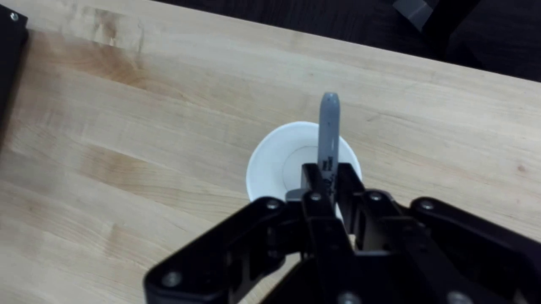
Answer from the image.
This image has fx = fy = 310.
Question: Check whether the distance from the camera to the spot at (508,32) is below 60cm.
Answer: No

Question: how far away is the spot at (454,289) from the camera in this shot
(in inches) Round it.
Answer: I'd estimate 3in.

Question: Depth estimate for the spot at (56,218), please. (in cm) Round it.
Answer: I'd say 40cm.

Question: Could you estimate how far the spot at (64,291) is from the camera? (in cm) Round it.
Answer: 40cm or so.

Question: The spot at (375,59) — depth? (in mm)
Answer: Approximately 333mm.

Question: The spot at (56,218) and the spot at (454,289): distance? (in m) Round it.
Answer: Just about 0.47m.

